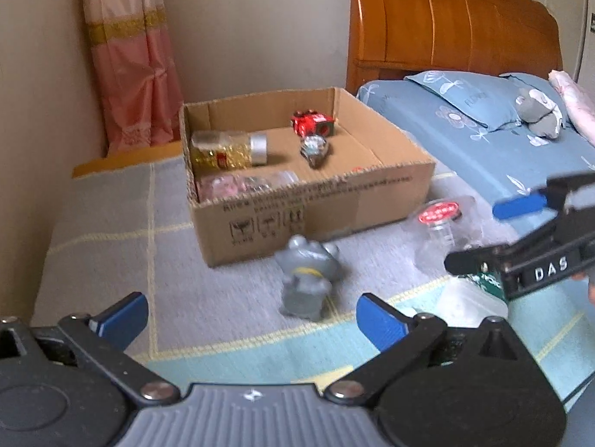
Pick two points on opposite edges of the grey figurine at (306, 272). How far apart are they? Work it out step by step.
True size ≈ 6.3 cm
Edge pixels: (298, 317), (312, 241)
Size in pixels = √((312 − 298)² + (317 − 241)²) = 77 px
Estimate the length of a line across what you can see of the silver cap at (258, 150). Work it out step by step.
True size ≈ 3.9 cm
Edge pixels: (258, 133), (258, 165)
Size in pixels = 165 − 133 = 32 px
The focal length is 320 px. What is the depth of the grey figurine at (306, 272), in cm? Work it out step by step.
Depth = focal length × true size ÷ size in pixels = 320 × 6.3 ÷ 77 = 26.2 cm
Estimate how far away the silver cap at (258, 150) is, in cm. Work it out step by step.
Depth = focal length × true size ÷ size in pixels = 320 × 3.9 ÷ 32 = 39.0 cm
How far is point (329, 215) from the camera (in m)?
0.30
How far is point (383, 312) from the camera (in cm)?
11.0
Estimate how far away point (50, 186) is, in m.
0.48
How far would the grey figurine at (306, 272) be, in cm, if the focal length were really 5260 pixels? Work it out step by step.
Depth = focal length × true size ÷ size in pixels = 5260 × 6.3 ÷ 77 = 430.4 cm
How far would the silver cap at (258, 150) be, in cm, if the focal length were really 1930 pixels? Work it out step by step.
Depth = focal length × true size ÷ size in pixels = 1930 × 3.9 ÷ 32 = 235.2 cm
